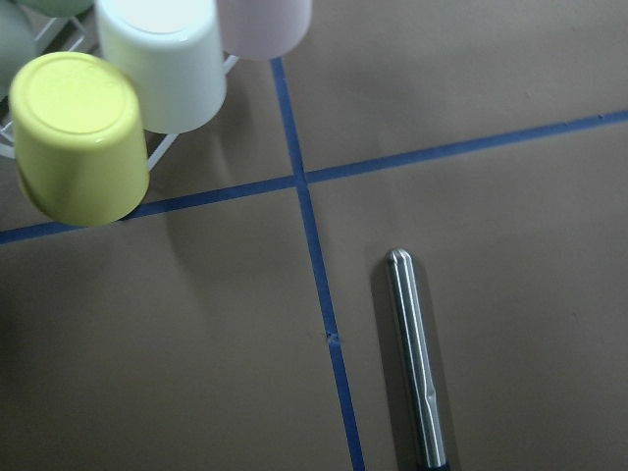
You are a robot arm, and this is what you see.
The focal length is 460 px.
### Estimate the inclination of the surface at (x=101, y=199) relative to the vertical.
18 deg.

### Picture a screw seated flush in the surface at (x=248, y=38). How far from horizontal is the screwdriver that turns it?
7 deg.

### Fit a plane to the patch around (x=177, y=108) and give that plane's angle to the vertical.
17 deg.

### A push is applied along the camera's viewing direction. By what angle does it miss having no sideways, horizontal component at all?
3 deg.

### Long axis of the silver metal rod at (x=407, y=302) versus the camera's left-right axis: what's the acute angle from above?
80 deg.

